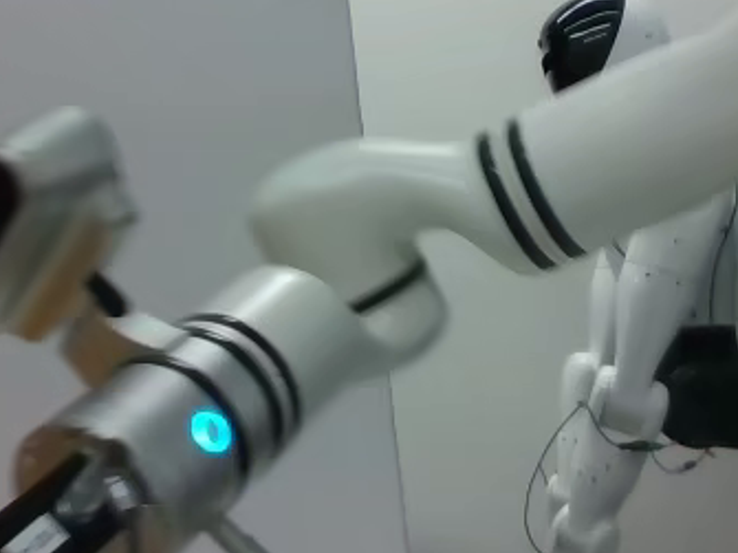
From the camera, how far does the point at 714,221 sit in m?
1.899

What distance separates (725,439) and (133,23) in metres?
1.371

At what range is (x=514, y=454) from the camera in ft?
8.596

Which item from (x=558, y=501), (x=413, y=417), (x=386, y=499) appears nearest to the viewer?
(x=386, y=499)

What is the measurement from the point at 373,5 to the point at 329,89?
200.7 centimetres

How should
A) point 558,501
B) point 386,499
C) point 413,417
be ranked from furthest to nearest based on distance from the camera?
point 413,417 → point 558,501 → point 386,499

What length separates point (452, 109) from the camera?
274.0 centimetres

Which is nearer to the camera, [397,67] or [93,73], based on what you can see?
[93,73]

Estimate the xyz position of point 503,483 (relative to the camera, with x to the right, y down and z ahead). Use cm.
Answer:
(25.3, 39.4, 262.5)

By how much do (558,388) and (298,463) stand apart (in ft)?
6.067

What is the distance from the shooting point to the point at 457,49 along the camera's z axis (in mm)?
2770

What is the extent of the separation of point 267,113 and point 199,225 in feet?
0.267

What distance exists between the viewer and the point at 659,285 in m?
1.886

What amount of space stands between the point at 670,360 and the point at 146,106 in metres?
1.286

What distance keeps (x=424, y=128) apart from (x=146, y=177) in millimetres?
1937

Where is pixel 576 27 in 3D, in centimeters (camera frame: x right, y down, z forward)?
(31.3, -38.0, 207.4)

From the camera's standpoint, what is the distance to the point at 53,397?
2.714 feet

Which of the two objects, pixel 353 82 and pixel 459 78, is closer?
pixel 353 82

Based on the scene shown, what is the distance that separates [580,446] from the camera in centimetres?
196.7

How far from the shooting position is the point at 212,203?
0.822 meters

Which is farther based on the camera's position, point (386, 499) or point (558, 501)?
point (558, 501)

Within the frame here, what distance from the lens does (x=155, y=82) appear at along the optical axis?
82.5 centimetres

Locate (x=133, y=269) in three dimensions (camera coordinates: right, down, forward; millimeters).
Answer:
(-146, -4, 824)
